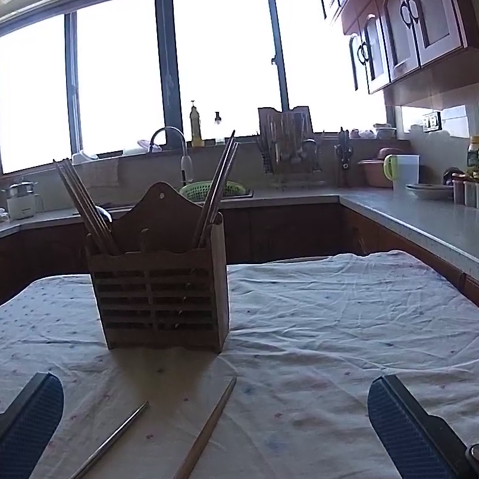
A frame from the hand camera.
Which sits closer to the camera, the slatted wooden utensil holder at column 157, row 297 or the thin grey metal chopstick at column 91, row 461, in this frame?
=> the thin grey metal chopstick
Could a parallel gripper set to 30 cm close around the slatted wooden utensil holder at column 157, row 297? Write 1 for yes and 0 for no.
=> 1
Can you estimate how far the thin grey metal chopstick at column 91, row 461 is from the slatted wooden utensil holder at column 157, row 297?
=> 197 mm
